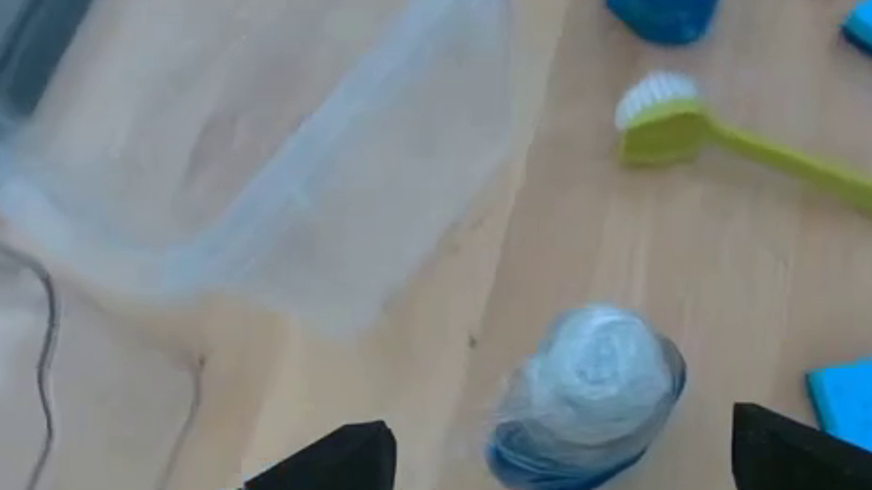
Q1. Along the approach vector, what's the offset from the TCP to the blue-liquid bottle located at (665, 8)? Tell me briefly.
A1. 0.254 m along the approach axis.

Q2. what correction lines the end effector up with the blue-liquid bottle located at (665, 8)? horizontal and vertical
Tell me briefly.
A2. Jog 0.075 m right and 0.102 m up.

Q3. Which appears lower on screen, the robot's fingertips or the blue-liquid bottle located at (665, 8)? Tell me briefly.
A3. The robot's fingertips are lower in the image.

